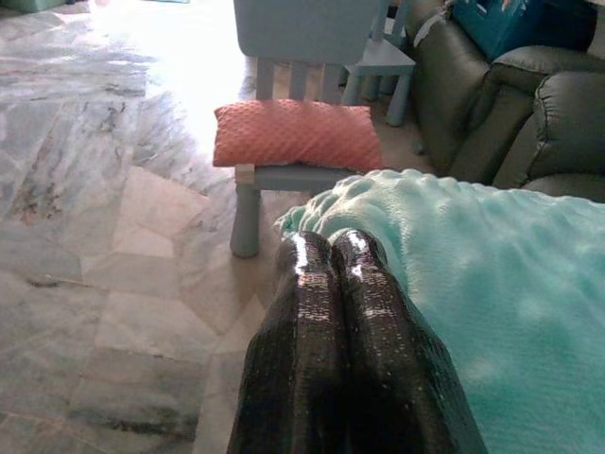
Of the point at 95,259 and the point at 227,215, is the latter farther from the camera? (Y/N)
Y.
From the camera, how far is the point at 198,173?
About 1439 mm.
Which object lies further away from the lens, the point at 388,294 or the point at 186,317?
The point at 186,317.
How far off is the point at 95,361 from whoever took this picture?
About 910 mm.
